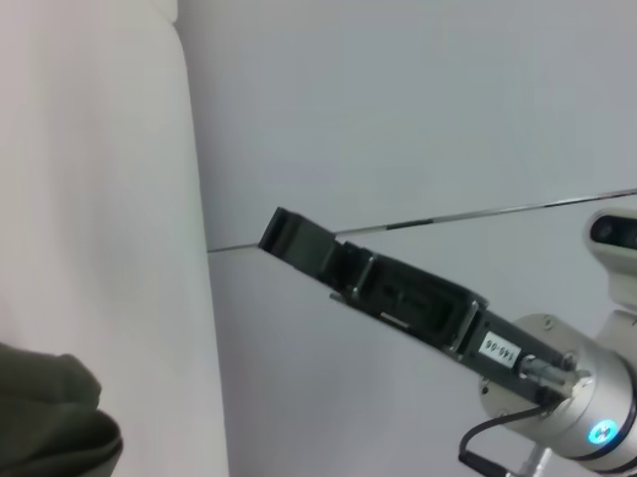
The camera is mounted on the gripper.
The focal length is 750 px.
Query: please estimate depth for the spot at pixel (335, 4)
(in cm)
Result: 64.0
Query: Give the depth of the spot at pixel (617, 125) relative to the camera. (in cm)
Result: 58.5
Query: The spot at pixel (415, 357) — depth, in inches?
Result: 23.8
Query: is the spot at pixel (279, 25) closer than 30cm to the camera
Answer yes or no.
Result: no
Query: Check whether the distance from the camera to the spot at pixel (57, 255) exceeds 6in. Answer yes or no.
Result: yes
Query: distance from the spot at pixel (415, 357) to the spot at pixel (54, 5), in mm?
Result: 367
